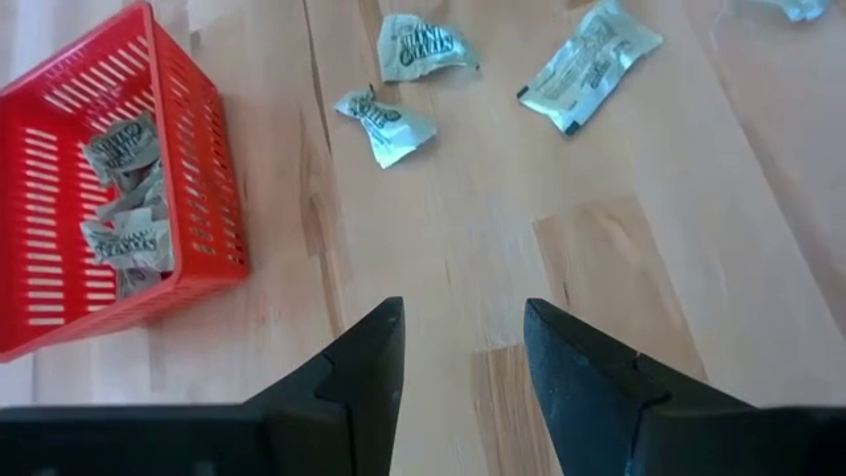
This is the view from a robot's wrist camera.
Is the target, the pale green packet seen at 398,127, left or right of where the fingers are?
left
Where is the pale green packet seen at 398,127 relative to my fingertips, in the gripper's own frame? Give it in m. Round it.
left by 0.02 m / up by 0.04 m / forward by 0.11 m
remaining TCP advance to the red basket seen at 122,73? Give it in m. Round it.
0.16 m
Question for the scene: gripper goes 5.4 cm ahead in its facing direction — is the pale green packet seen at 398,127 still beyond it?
yep
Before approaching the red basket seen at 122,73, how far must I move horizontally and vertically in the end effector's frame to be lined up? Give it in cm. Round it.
left by 18 cm / up by 6 cm
